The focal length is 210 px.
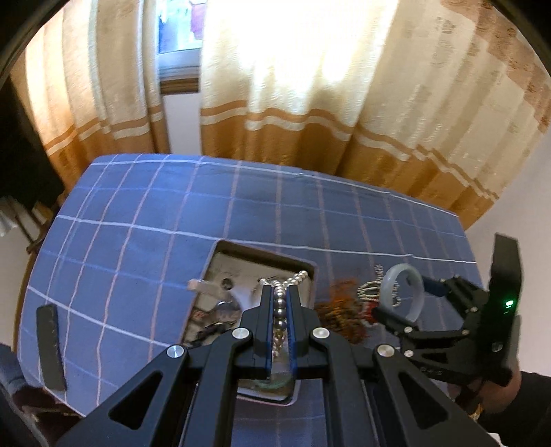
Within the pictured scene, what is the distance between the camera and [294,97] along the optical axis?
1.916 ft

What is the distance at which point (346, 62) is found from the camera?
47.8 centimetres

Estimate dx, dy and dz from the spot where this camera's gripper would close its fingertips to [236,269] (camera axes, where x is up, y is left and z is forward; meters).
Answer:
(-0.016, 0.063, 0.191)

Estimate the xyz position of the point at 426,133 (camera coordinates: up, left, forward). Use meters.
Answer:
(0.450, -0.648, 0.668)

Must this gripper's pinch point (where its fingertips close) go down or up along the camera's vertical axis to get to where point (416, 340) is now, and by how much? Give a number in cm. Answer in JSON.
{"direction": "down", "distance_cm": 5.5}

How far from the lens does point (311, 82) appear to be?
0.55m

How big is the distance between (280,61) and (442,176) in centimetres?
96.3

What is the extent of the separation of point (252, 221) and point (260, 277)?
10.7 cm

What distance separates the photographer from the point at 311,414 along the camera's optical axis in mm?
215

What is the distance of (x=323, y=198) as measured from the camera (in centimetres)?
43.8

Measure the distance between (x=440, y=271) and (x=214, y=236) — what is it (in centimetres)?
50.6

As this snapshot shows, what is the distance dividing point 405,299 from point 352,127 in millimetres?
602

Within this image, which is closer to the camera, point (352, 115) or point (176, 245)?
point (176, 245)

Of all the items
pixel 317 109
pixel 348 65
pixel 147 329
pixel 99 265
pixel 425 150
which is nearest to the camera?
pixel 147 329

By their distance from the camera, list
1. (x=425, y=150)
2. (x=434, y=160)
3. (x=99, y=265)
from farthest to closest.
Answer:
(x=434, y=160)
(x=425, y=150)
(x=99, y=265)

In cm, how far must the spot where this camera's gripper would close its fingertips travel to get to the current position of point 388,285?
12.9

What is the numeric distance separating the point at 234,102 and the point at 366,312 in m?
0.76

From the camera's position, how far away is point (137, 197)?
1.174 feet

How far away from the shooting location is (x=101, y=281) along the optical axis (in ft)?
0.84

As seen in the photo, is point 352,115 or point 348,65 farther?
point 352,115

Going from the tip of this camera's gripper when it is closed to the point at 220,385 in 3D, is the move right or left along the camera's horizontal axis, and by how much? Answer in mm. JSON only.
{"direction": "left", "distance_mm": 16}

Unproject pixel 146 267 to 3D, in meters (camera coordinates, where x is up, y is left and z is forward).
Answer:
(-0.050, 0.212, 0.292)

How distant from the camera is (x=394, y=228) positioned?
431mm

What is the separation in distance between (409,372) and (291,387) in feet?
0.80

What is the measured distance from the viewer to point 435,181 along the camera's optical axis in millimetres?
872

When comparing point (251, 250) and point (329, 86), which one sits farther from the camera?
point (329, 86)

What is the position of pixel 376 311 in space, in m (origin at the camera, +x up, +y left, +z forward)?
(-0.077, -0.101, 0.191)
